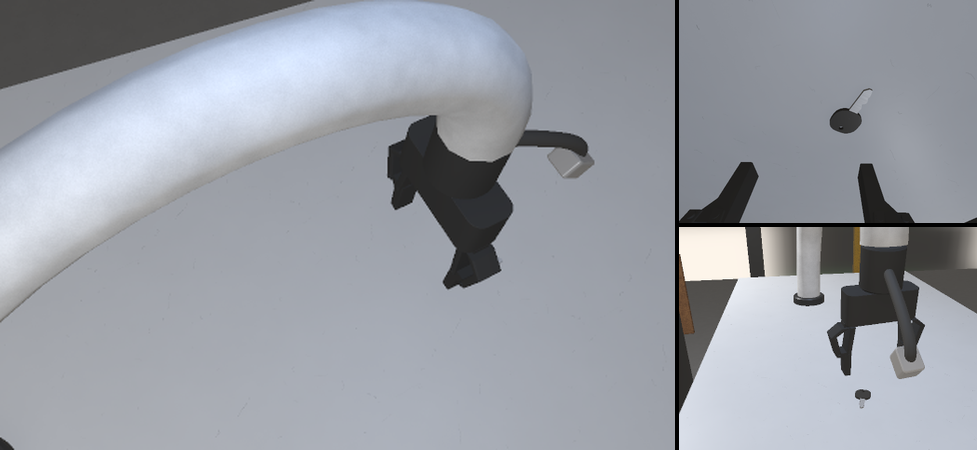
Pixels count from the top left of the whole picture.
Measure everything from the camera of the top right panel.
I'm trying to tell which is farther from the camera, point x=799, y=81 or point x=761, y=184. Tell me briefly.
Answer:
Point x=761, y=184 sits farther back.
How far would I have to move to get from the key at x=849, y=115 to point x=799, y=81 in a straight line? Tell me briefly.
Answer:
Somewhere around 0.047 m.
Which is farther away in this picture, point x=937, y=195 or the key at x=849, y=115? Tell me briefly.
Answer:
Point x=937, y=195 sits farther back.
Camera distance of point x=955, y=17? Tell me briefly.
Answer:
0.082 m.
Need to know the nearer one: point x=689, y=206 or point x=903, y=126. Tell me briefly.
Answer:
That would be point x=903, y=126.
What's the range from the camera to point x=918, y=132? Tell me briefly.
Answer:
About 0.138 m from the camera.
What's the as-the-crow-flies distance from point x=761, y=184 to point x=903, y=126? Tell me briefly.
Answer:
The distance is about 0.191 m.
